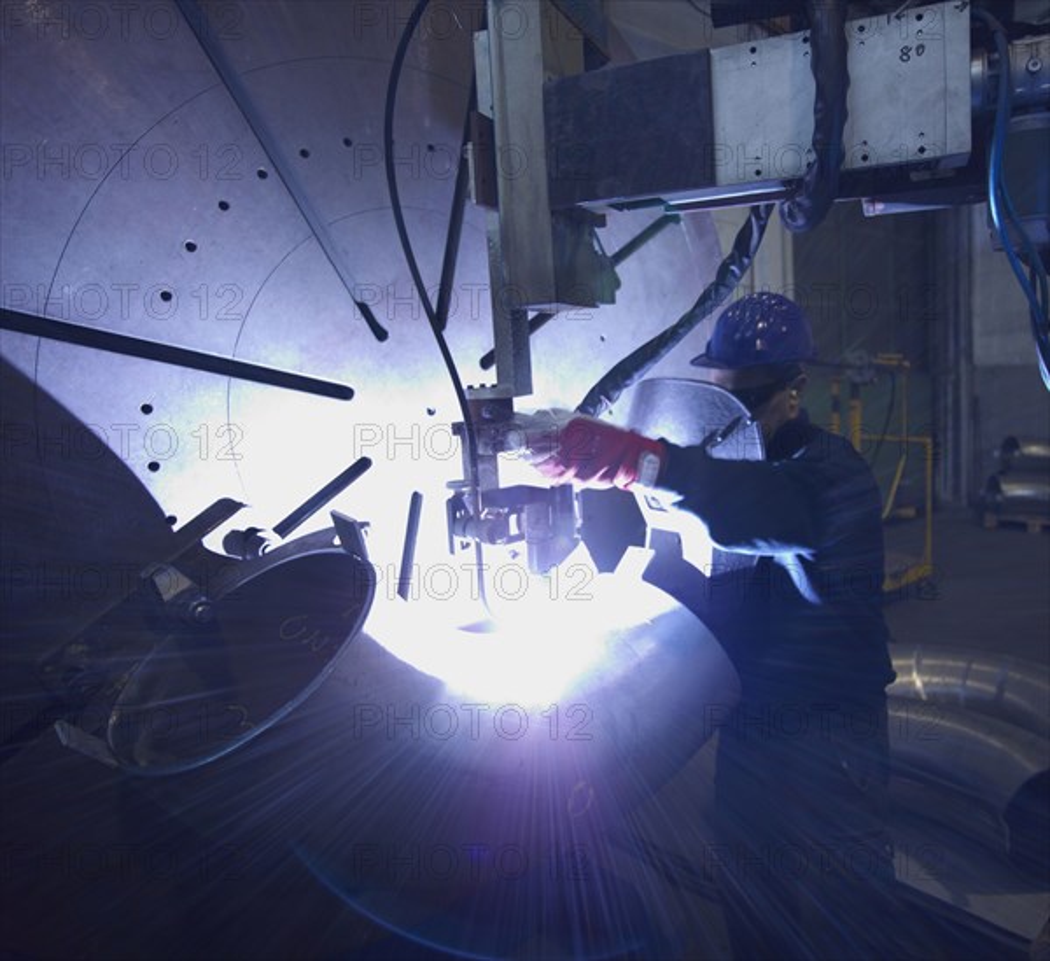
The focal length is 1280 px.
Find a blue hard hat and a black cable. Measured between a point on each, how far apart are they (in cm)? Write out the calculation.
Blue hard hat: pixel (758, 335), depth ≈ 295.8 cm
Black cable: pixel (685, 321), depth ≈ 270.8 cm
Offset in the image plane ≈ 20.1 cm
Depth offset = 295.8 − 270.8 = 25.0 cm
Straight-line distance = √(offset in the image plane² + depth offset²) = √(20.1² + 25.0²) = 32.1 cm
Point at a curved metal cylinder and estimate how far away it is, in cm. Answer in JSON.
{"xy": [511, 785], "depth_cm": 241.3}
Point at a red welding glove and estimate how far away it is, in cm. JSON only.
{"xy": [601, 455], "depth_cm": 246.3}
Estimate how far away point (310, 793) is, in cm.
226.6
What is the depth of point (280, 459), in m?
2.272
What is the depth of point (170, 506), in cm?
218.5
